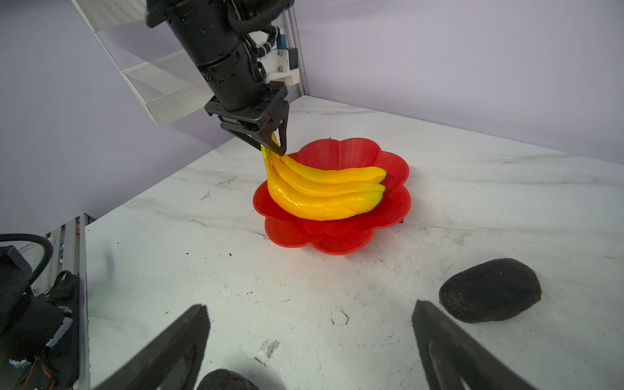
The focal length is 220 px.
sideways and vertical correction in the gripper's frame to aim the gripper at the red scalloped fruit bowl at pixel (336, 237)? 48 mm to the right, then 128 mm down
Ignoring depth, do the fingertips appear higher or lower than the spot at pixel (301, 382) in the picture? higher
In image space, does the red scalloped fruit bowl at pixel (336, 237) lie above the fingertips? yes
